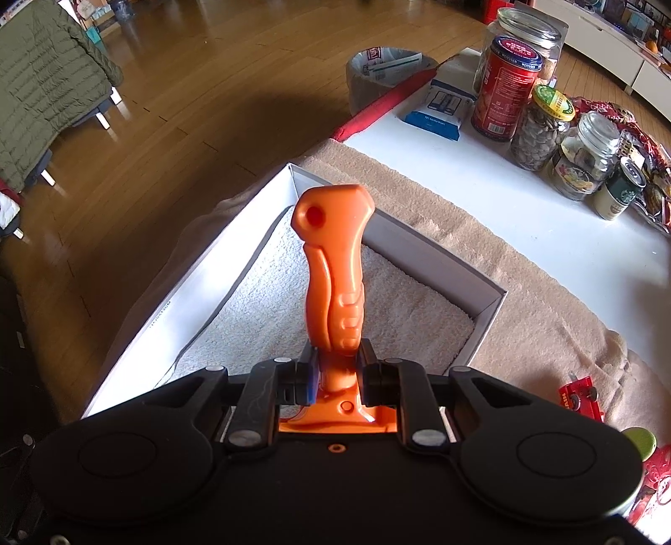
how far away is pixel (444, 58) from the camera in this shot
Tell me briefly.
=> Pixel (444, 58) is at a depth of 104.0 centimetres.
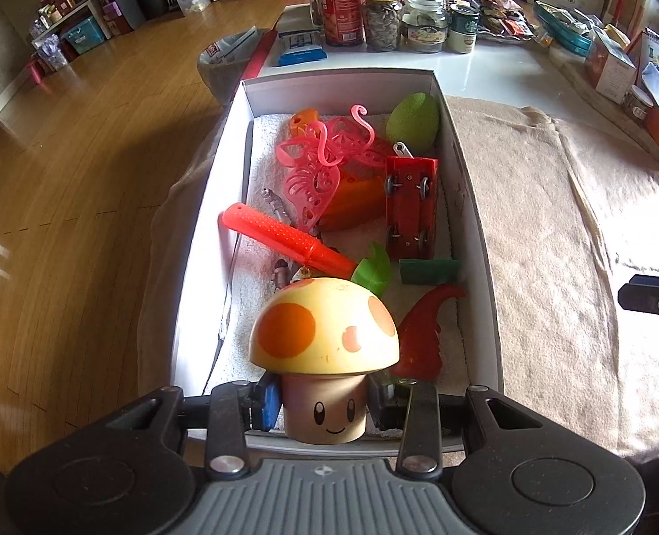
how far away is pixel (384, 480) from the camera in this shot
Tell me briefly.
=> Pixel (384, 480) is at a depth of 5.3 centimetres.
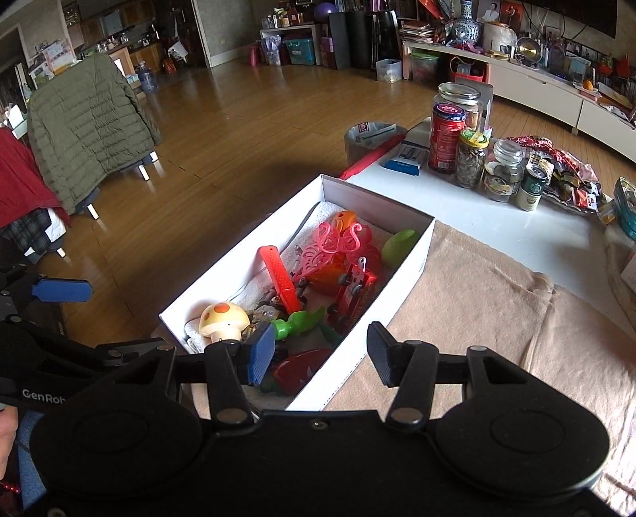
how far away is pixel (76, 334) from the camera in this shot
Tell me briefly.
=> Pixel (76, 334) is at a depth of 82.1 centimetres.
